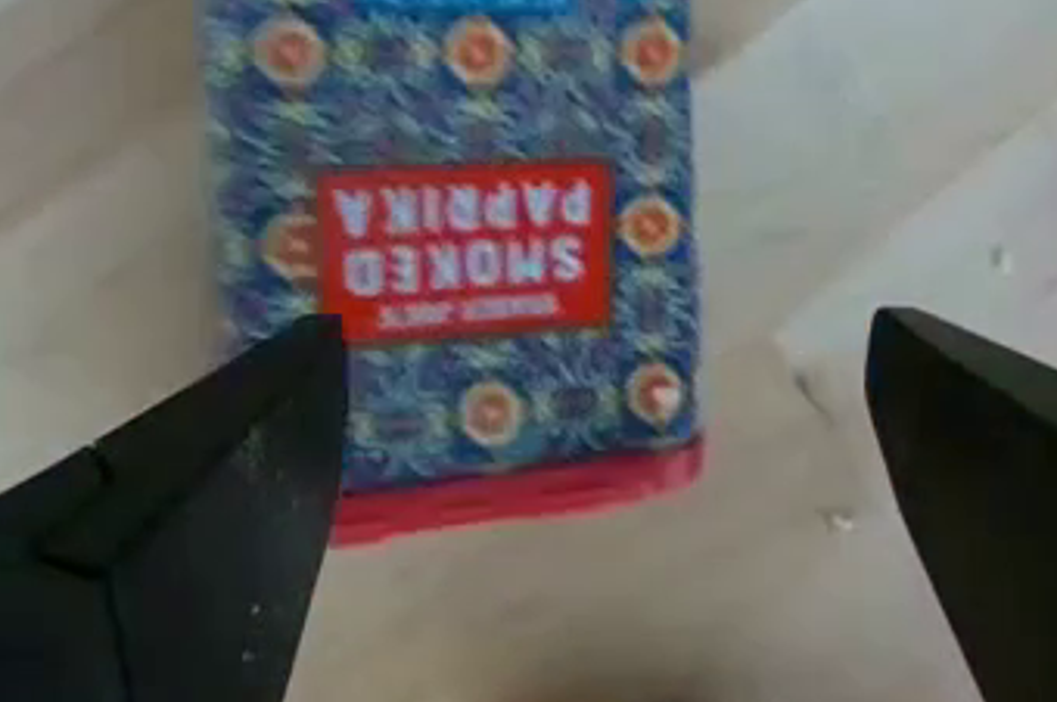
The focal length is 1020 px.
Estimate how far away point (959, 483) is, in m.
0.089
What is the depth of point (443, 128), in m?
0.127
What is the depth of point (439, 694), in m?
0.174
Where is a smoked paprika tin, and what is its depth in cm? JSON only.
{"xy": [439, 4], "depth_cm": 12.5}
